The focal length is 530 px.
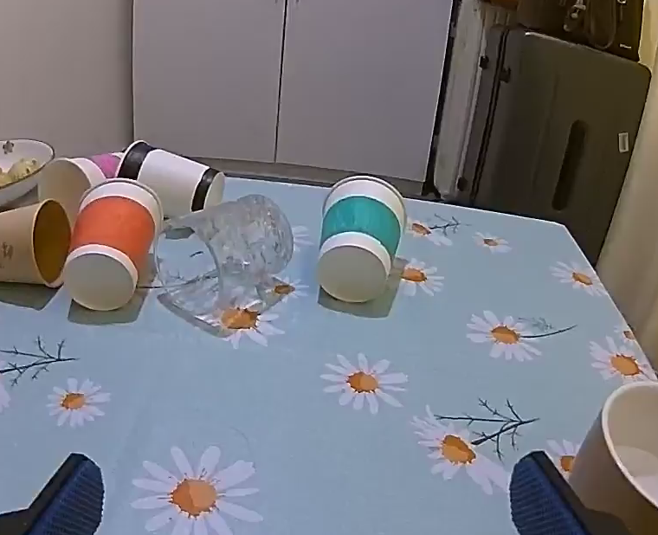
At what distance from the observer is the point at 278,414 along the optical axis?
30.6 cm

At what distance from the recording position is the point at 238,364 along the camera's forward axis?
0.343m

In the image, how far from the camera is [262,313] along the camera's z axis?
0.395 metres

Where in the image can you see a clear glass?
[228, 254]

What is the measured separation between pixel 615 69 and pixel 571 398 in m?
1.028

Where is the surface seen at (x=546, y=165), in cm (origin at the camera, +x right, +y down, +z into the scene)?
(52.3, -25.2, 119.0)

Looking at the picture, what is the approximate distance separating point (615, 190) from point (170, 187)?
1131 mm

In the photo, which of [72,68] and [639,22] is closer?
[639,22]

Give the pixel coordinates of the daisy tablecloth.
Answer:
[309, 435]

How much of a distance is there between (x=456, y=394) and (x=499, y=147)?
998mm

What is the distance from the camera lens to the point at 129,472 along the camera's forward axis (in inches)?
9.98

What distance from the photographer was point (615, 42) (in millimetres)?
1047

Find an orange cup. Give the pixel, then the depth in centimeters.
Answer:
(110, 254), 35.0 centimeters

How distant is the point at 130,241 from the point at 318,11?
1405 mm

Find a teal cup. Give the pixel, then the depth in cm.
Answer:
(358, 238), 39.7 cm

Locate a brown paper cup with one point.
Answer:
(10, 254)

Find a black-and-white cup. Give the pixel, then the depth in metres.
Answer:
(170,172), 0.480 metres

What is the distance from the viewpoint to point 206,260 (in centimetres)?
45.2

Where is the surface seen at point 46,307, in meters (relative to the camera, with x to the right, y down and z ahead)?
(-0.218, 0.028, 0.370)

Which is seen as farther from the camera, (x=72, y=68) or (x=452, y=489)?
(x=72, y=68)

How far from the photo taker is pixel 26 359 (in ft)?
1.042

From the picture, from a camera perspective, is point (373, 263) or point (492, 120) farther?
point (492, 120)

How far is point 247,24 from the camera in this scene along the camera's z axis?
1.561m
